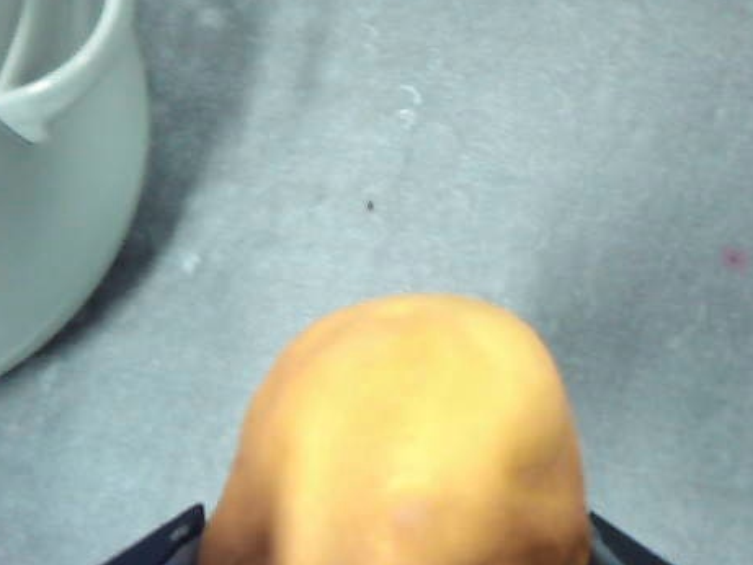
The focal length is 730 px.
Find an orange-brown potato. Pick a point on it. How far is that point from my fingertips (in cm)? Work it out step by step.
Where the fingertips would meet: pixel (386, 523), depth ≈ 13.4 cm
Orange-brown potato: pixel (394, 515), depth ≈ 9.2 cm
Forward = object depth − fingertip depth = 9.2 − 13.4 = -4.2 cm
Right of the fingertips ≈ 0.1 cm
Down from the fingertips ≈ -0.9 cm
Straight-line distance = √(forward² + right² + down²) = √((-4.2)² + 0.1² + (-0.9)²) = 4.3 cm
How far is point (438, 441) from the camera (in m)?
0.096
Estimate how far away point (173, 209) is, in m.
0.349
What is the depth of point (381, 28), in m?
0.360
